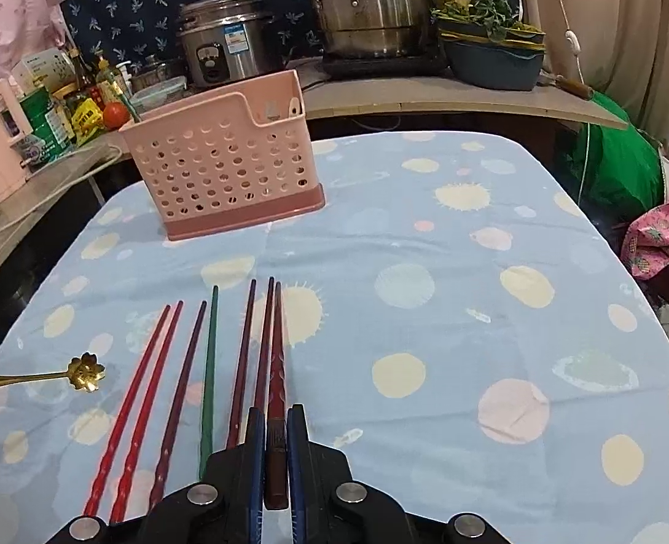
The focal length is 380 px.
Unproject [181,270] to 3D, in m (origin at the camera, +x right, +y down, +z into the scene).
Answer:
(-0.151, -0.004, 0.358)

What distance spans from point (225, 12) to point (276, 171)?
0.666 metres

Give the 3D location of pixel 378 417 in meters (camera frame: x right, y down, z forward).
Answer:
(0.028, 0.086, 0.217)

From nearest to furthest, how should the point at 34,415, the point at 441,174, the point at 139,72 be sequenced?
the point at 34,415 → the point at 441,174 → the point at 139,72

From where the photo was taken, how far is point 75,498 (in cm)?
18.1

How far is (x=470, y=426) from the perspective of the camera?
202mm

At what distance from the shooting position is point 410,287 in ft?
0.966

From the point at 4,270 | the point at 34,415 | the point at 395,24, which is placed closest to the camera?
the point at 34,415

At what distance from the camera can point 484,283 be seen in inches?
11.36

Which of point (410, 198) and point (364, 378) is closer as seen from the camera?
point (364, 378)

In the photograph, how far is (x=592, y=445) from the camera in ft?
0.577

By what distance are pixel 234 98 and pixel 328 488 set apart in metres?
0.336

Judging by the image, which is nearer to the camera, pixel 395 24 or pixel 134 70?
pixel 395 24

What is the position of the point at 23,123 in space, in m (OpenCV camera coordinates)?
(-0.617, -0.344, 0.549)

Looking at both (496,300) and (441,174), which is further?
(441,174)

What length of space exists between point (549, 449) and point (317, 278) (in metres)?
0.220

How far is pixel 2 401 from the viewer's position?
251 millimetres

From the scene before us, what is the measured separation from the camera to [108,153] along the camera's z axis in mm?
635

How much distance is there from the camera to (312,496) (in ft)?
0.222

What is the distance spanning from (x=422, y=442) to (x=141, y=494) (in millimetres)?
178

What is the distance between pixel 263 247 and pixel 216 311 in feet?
0.288

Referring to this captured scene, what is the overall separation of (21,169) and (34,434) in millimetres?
660

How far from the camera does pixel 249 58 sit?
0.815 metres
